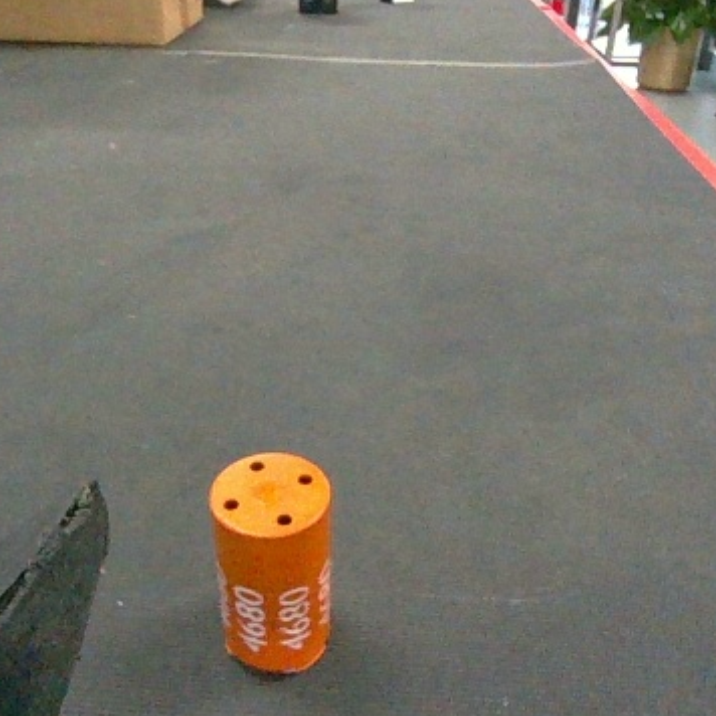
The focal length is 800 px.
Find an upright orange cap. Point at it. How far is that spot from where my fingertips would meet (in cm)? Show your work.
Where the fingertips would meet: at (409, 504), depth: about 10.1 cm
Upright orange cap: at (272, 560), depth: about 28.9 cm
Ahead = object depth - fingertip depth = 28.9 - 10.1 = 18.8 cm
Right of the fingertips: about -3.3 cm
Down from the fingertips: about 6.3 cm
Distance = sqrt(ahead^2 + right^2 + down^2) = sqrt(18.8^2 + (-3.3)^2 + 6.3^2) = 20.1 cm
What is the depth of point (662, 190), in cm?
83.8
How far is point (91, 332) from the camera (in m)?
0.558
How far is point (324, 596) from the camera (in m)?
0.315
